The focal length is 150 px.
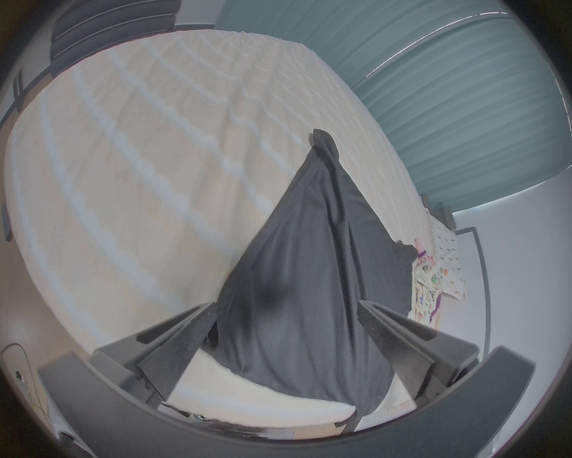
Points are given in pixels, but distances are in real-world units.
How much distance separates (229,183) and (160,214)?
82mm

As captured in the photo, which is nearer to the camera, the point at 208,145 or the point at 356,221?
the point at 208,145

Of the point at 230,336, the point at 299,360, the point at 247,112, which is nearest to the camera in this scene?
the point at 230,336

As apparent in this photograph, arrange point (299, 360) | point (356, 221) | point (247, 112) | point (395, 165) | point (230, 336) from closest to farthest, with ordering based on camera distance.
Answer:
point (230, 336)
point (299, 360)
point (247, 112)
point (356, 221)
point (395, 165)

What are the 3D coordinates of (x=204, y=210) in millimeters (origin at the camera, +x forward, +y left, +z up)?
(150, 84, 19)

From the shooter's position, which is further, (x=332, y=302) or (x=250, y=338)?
(x=332, y=302)

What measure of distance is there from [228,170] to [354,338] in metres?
0.33

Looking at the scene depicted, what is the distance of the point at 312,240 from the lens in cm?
22.0

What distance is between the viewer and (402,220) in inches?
21.35

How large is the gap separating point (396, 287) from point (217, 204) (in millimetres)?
483

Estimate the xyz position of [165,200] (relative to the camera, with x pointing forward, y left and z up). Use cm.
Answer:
(12.9, 11.9, 2.9)

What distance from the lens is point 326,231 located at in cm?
24.1

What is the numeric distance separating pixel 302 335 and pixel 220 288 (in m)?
0.12

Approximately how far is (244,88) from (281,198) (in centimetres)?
23.1

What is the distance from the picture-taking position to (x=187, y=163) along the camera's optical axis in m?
0.15

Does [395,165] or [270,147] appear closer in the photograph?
[270,147]

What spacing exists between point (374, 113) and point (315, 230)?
1.50 meters

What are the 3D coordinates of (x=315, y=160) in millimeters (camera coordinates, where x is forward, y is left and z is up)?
(256, -52, 120)

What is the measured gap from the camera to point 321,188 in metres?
0.25

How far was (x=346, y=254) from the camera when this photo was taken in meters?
0.26

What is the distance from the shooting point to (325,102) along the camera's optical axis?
0.41 meters

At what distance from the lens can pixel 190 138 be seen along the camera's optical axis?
154mm

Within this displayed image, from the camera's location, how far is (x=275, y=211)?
195 mm
